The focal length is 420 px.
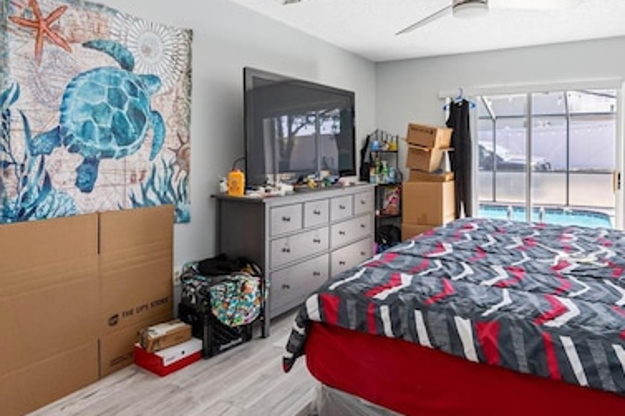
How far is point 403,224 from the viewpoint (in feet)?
15.4

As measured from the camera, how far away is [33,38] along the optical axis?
236cm

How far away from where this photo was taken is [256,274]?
10.4ft

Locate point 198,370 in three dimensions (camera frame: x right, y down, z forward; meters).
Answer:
(-0.63, 0.94, 2.78)

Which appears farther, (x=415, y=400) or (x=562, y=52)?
(x=562, y=52)

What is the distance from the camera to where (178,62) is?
3.00 metres

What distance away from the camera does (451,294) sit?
1.56 m

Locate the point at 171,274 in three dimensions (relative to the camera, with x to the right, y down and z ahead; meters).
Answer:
(-0.89, 0.41, 3.07)

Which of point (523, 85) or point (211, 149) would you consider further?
point (523, 85)

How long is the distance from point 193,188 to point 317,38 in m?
2.05

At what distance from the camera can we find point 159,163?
299 cm

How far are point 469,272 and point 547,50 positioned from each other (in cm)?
339

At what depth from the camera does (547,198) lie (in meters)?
4.56

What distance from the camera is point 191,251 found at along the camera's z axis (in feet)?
10.8

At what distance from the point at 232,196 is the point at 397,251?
146cm

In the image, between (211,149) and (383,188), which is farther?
(383,188)

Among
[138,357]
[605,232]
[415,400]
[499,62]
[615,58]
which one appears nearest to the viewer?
[415,400]

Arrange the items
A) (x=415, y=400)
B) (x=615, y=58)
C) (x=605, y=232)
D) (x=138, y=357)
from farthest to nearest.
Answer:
(x=615, y=58), (x=138, y=357), (x=605, y=232), (x=415, y=400)

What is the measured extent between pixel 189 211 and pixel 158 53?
1.10 m

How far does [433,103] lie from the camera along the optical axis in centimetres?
474

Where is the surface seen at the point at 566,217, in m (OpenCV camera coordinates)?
(3.17, 0.14, 4.74)

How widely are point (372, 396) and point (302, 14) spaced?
9.95 feet

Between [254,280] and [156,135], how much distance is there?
1.16 meters
